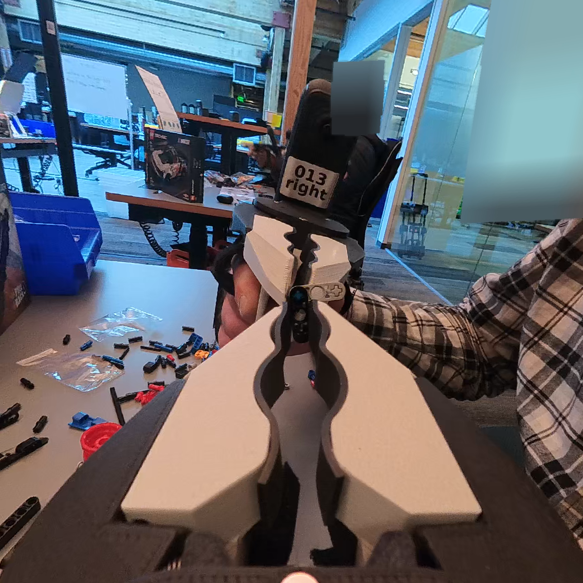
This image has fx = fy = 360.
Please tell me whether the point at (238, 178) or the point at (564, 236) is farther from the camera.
The point at (238, 178).
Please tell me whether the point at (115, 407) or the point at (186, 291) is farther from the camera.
The point at (186, 291).
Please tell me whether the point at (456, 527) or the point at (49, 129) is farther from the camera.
The point at (49, 129).
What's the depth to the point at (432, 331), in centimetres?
About 37.9 cm.
